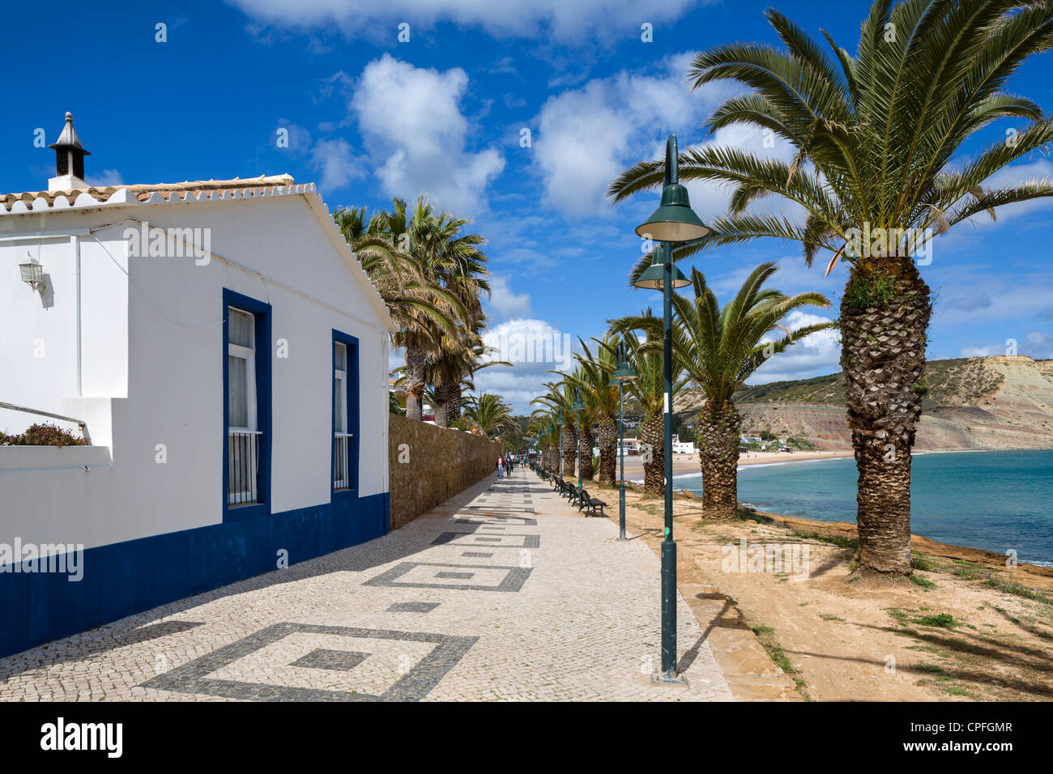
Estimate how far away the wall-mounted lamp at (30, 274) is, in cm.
642.8
